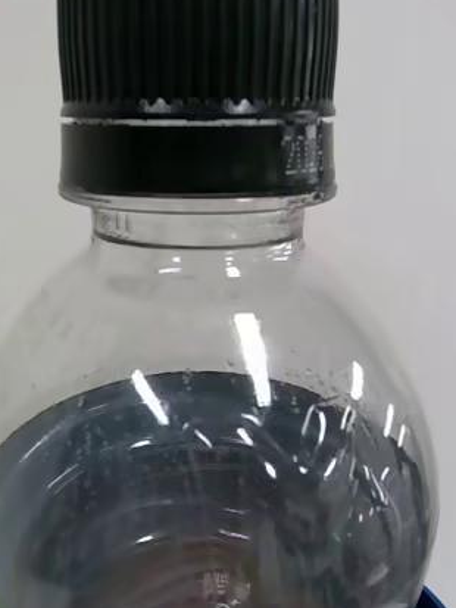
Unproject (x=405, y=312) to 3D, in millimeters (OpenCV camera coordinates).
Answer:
(94, 5, 313)

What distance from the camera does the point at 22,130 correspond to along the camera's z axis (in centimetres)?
25.5

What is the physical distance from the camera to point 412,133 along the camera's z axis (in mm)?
312

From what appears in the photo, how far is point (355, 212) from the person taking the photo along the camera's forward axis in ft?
1.002

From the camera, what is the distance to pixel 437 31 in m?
0.313

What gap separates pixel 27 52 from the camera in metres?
0.259

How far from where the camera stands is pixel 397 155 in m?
0.309

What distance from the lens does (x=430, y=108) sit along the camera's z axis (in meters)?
0.315

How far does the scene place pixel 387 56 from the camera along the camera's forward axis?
307 millimetres

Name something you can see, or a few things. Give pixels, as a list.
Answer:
- bottle [203,488]
